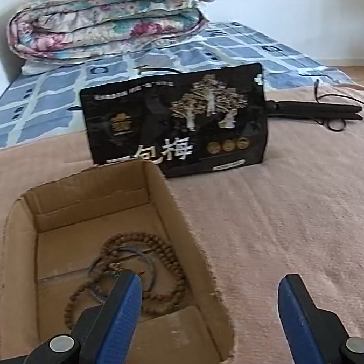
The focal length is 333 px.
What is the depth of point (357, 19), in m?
1.71
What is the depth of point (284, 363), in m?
0.24
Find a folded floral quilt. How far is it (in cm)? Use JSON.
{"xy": [109, 13], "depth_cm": 99.1}
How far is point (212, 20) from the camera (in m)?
1.54
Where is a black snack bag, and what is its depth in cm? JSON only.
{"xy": [176, 122], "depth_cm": 41.7}
